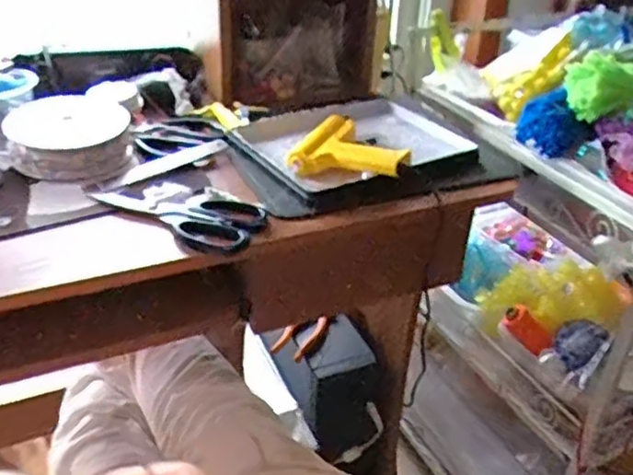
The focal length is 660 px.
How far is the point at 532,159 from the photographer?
2.638 ft

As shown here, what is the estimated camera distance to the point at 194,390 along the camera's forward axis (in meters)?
0.669

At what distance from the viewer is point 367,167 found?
0.689 m

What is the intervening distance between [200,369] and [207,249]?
16.5 cm

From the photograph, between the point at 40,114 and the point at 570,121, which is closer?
the point at 40,114

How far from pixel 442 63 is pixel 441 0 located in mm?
408

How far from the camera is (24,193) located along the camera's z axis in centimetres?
66.0

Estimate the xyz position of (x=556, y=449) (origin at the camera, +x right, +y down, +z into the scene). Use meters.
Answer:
(0.331, 0.293, 0.915)

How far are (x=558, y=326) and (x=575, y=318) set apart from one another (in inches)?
1.05

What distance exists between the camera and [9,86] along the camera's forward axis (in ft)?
2.473

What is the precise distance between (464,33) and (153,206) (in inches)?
24.32

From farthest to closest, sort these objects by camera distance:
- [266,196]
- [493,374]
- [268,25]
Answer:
1. [493,374]
2. [268,25]
3. [266,196]

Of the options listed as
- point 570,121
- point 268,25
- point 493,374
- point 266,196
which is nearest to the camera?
point 266,196

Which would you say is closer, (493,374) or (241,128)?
(241,128)

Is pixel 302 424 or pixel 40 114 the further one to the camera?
pixel 302 424

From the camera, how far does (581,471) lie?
2.931 feet

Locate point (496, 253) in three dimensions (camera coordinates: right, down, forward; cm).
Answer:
(28.6, 2.6, 105.2)

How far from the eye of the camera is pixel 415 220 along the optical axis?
0.707 meters

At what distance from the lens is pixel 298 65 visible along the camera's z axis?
0.935 m

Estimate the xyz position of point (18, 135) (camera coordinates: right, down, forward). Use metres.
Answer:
(-0.307, -0.105, 0.683)

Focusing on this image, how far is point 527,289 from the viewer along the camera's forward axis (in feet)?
3.301

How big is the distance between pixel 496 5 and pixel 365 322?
702mm

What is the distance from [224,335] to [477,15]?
2.861 feet
